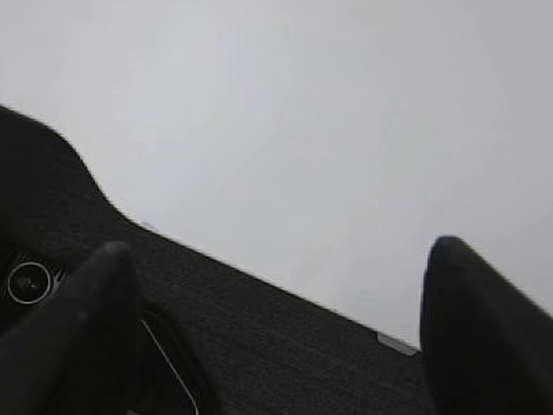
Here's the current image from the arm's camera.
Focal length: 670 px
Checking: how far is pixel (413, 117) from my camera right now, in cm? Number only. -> 30
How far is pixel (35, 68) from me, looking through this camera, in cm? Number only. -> 30
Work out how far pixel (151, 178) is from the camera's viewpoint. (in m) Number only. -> 0.30
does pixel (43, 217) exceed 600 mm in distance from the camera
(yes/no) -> yes
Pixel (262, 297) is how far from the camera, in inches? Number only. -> 40
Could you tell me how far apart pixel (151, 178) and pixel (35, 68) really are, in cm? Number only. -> 7
